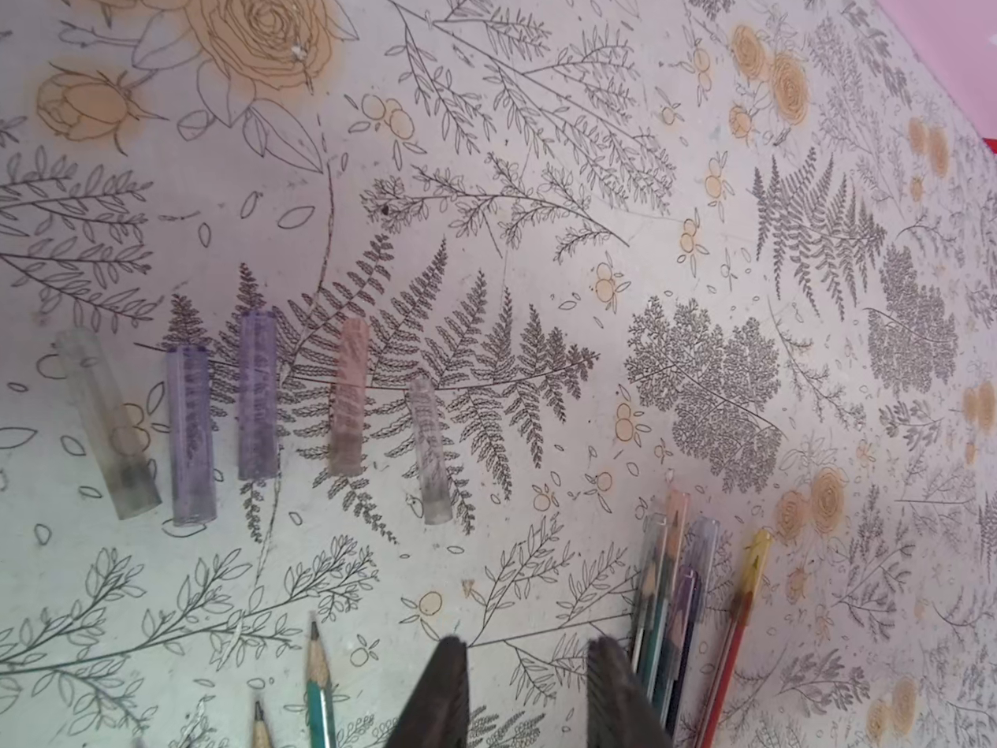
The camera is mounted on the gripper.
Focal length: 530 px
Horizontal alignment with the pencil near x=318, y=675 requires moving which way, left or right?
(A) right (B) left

(B) left

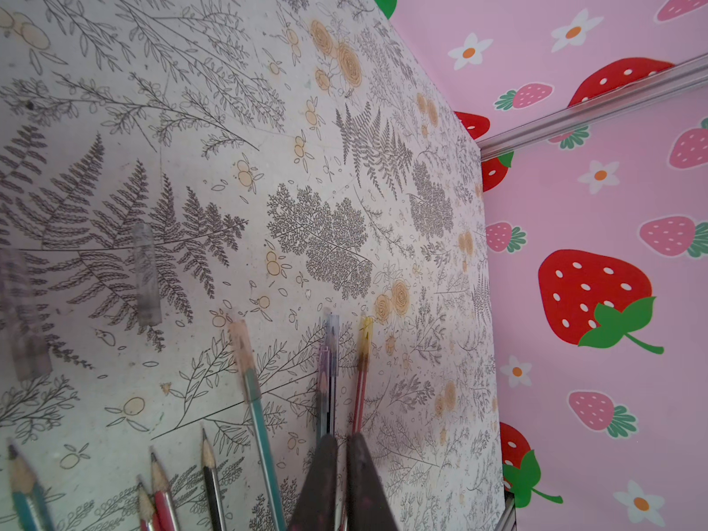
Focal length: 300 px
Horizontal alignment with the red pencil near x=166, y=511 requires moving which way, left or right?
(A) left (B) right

(A) left

